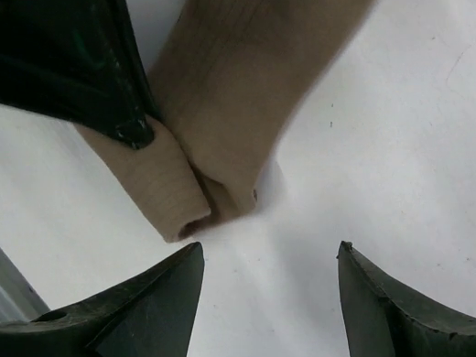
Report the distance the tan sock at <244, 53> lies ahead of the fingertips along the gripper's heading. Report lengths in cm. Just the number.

10.3

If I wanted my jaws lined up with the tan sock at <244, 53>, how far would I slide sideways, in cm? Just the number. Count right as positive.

-1.5

